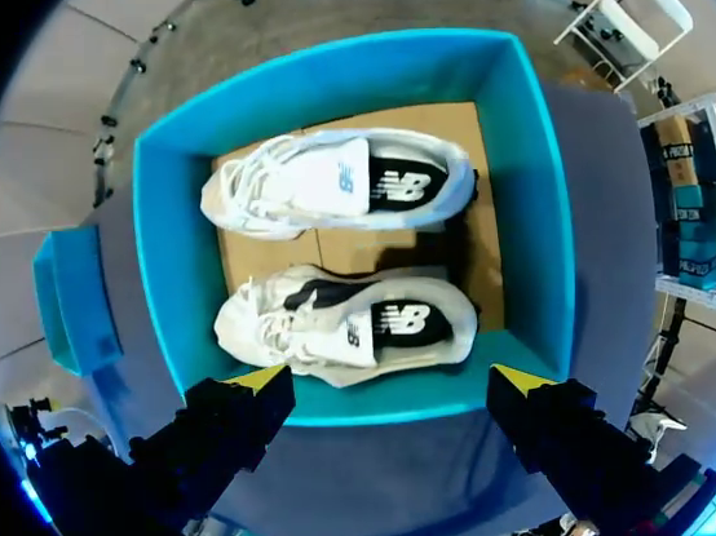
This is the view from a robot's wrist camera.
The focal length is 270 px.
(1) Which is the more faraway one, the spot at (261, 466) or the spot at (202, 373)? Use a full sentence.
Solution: Of the pair the spot at (261, 466) and the spot at (202, 373), the one farther out is the spot at (261, 466).
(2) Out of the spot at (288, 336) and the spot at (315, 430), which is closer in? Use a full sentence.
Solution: Of the spot at (315, 430) and the spot at (288, 336), the one nearer the lens is the spot at (288, 336).
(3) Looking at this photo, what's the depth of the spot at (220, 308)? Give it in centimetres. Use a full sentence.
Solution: In camera coordinates, the spot at (220, 308) has a depth of 32.4 centimetres.
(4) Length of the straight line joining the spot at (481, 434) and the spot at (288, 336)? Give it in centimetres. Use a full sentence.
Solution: From the spot at (481, 434) to the spot at (288, 336) it is 32.4 centimetres.
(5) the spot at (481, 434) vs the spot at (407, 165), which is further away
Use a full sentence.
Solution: Comparing the spot at (407, 165) and the spot at (481, 434), the more distant object is the spot at (481, 434).
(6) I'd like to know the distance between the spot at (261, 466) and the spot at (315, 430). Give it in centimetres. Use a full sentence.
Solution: A straight line from the spot at (261, 466) to the spot at (315, 430) would be 18.9 centimetres long.
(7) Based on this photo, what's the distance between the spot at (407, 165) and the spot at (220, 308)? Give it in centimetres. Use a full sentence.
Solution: The distance separating the spot at (407, 165) and the spot at (220, 308) is roughly 28.4 centimetres.
